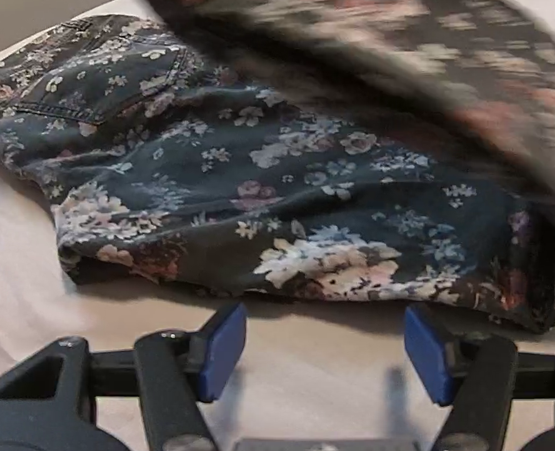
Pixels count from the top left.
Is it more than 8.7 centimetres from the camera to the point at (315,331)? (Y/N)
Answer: Y.
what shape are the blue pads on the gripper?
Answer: they look roughly rectangular.
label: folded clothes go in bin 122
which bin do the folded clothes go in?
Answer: they go in bin 122.
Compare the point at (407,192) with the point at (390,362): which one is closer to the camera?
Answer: The point at (390,362).
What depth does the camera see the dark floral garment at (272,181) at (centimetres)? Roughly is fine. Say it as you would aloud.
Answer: Twenty-five centimetres.
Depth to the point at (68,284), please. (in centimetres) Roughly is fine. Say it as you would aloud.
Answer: Twenty-three centimetres.
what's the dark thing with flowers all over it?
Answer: a piece of clothing
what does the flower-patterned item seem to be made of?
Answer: woven fabric
